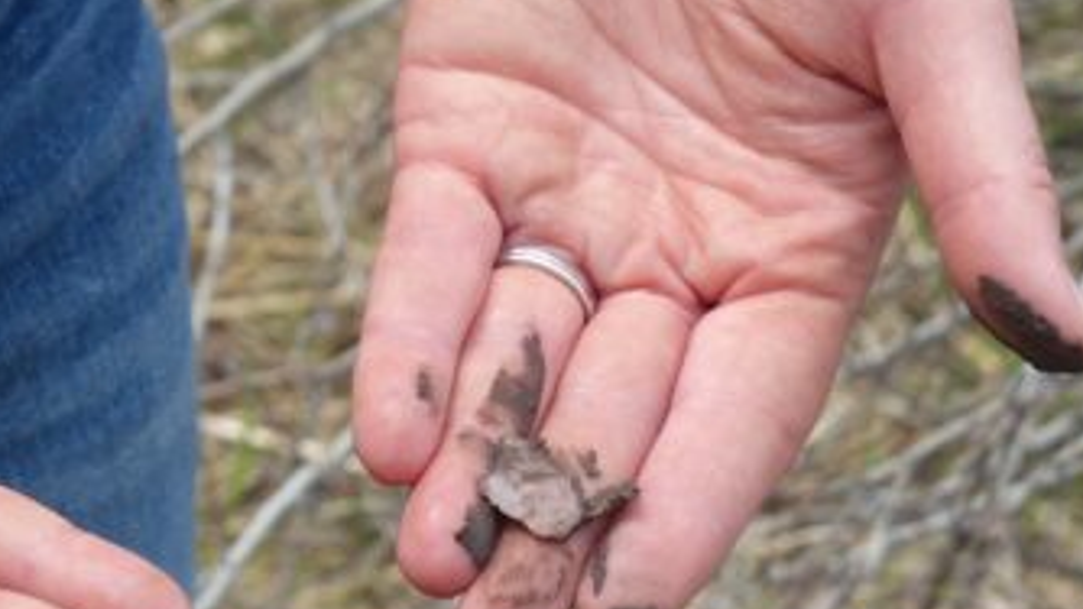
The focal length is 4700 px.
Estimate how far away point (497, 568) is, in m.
0.74
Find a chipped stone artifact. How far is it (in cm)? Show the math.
Pixel: (549, 487)
Endpoints: (487, 474), (624, 503)
Apparent span = √((624 − 487)² + (503 − 474)²) = 140 px
Physical span ≈ 2.2 cm
Depth = focal length × physical span / apparent span = 4700 × 2.2 / 140 = 73.9 cm
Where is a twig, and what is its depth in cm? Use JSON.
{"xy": [290, 63], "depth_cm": 138.1}
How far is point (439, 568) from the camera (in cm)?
74.7
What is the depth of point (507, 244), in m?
0.79
